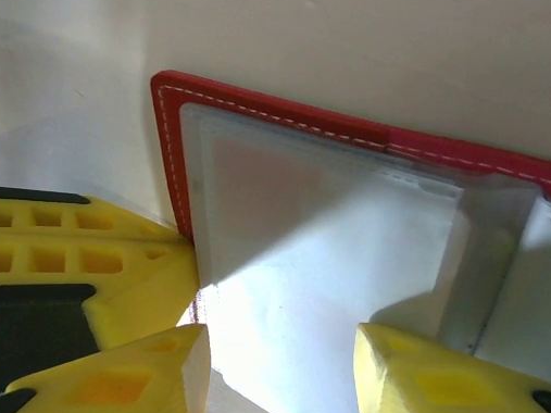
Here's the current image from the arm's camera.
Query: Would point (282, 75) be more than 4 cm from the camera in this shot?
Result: yes
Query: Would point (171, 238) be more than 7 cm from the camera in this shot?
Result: yes
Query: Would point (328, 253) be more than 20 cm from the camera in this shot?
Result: no
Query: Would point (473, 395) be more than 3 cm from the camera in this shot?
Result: yes
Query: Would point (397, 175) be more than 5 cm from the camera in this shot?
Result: yes
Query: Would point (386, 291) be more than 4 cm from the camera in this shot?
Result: yes
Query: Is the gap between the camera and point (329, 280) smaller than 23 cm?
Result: yes
